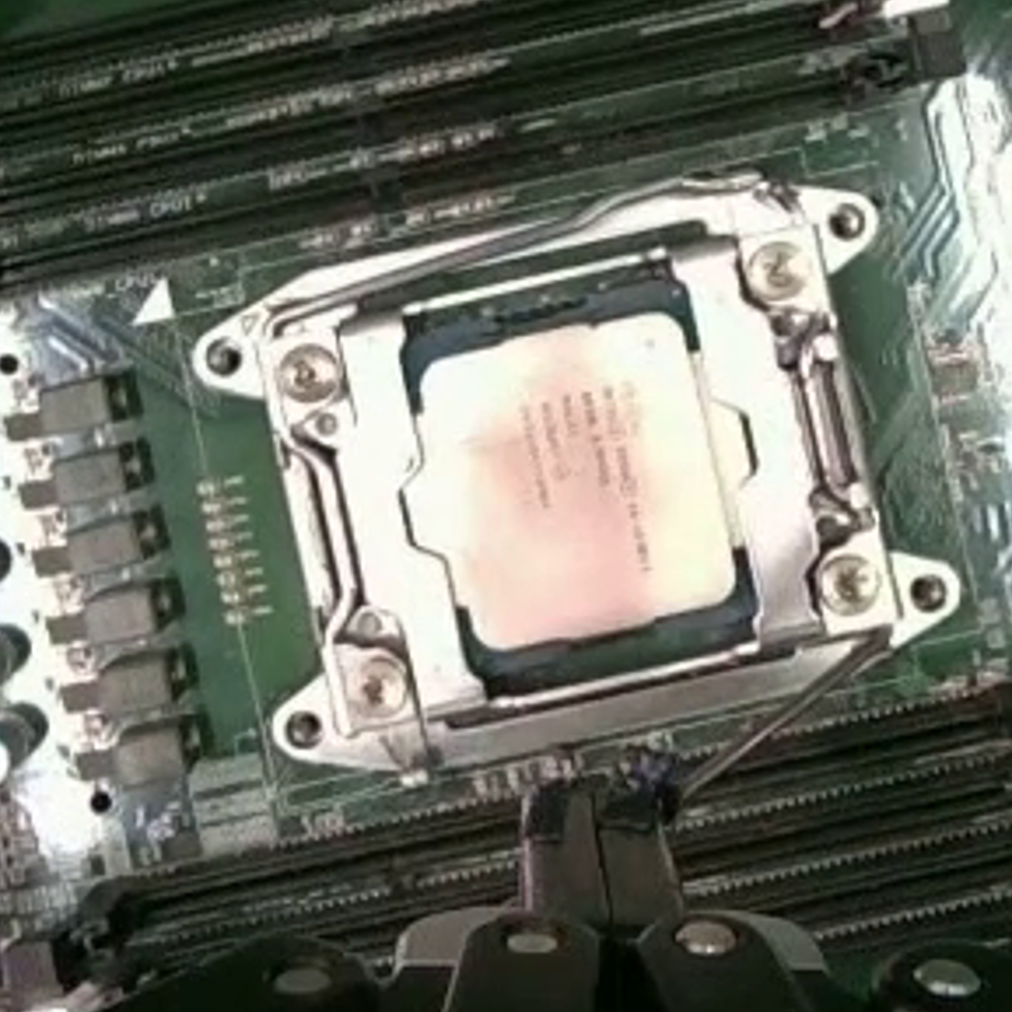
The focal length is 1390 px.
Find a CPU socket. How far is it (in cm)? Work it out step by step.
Pixel: (572, 446)
Endpoints: (300, 536), (854, 413)
Size in pixels = sqrt((854 - 300)^2 + (536 - 413)^2) = 567 px
True size ≈ 8.3 cm
Distance = focal length * true size / size in pixels = 1390 * 8.3 / 567 = 20.3 cm
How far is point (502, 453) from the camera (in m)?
0.200
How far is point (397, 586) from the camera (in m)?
0.201
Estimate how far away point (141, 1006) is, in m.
0.097
